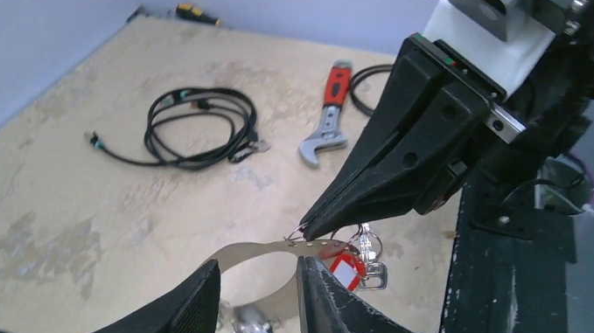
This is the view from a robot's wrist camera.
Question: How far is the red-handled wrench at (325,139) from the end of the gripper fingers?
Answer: 40.2 centimeters

